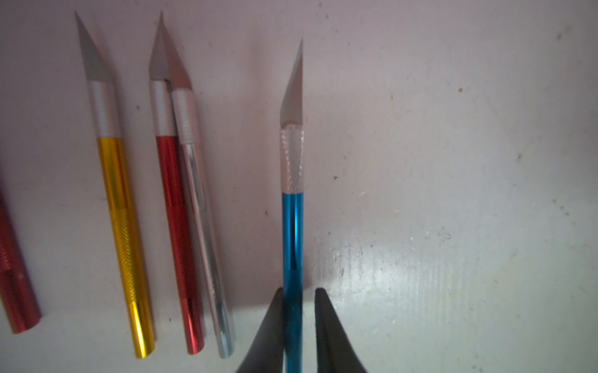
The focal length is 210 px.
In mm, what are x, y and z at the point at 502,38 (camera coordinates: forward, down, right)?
(95, -62, 93)

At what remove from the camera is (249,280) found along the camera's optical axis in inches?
3.98

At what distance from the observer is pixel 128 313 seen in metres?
0.093

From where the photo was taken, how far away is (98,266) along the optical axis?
0.093 m

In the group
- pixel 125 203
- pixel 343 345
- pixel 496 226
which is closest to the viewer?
pixel 343 345

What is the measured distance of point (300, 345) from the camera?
9.4 cm

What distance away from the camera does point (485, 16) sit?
3.67 inches

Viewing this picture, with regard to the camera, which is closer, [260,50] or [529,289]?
[260,50]

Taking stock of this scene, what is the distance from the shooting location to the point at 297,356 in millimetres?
94

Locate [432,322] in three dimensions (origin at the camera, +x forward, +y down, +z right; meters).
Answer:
(0.114, 0.071, 0.073)

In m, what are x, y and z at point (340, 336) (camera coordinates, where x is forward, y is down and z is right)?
(0.067, 0.046, 0.013)

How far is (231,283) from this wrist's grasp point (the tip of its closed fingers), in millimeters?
34

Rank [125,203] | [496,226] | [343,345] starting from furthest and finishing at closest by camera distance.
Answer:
[496,226] → [125,203] → [343,345]

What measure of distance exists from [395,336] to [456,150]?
0.097 m

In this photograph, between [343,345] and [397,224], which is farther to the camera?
[397,224]

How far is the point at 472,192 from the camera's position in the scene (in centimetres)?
10.5

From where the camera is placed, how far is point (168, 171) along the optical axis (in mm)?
85

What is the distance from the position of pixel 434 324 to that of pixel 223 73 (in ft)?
0.522

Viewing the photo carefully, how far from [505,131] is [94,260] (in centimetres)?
20.0

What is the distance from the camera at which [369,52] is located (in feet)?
0.299

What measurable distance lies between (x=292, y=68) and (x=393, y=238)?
8.9 cm

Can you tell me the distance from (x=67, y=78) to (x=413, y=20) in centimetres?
14.4

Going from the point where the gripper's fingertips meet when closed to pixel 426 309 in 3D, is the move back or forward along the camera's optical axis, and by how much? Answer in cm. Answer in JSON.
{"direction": "forward", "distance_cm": 1.7}

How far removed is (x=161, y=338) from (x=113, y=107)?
10.1 centimetres

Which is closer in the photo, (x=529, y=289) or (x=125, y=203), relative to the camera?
(x=125, y=203)

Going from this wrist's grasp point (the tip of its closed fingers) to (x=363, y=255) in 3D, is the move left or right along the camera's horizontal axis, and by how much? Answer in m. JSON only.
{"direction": "right", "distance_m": 0.032}

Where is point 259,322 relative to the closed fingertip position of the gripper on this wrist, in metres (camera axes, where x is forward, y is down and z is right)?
(0.009, 0.015, -0.021)
